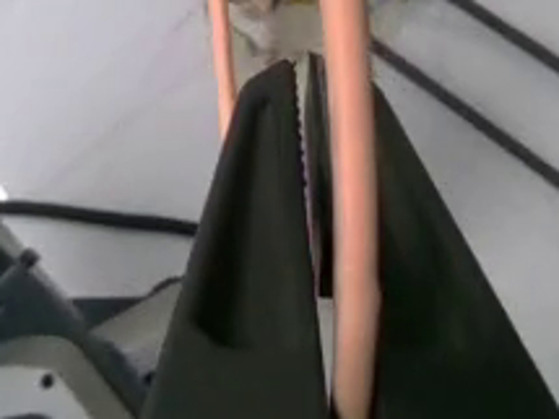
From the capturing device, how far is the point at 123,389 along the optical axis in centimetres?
44.2

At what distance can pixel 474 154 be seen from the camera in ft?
3.841

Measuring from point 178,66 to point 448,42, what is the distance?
41.4 cm

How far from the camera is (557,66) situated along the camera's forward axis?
47.13 inches

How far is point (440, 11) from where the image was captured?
1272 mm

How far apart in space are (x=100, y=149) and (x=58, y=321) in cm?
83.0

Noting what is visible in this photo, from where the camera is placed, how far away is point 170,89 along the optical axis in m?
1.285

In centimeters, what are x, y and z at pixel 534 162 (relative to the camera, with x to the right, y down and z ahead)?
(33.8, -6.6, 114.7)

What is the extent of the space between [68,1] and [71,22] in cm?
4.5

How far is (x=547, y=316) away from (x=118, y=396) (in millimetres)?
758

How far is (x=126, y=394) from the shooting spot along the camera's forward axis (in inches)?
17.36

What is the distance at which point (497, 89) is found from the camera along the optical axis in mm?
1204

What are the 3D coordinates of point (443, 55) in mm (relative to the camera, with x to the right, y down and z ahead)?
(239, -229, 1240)

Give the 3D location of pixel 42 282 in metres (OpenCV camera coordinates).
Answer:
(-0.134, 0.040, 0.473)

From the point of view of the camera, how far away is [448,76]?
48.31 inches

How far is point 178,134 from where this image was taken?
1.252 meters
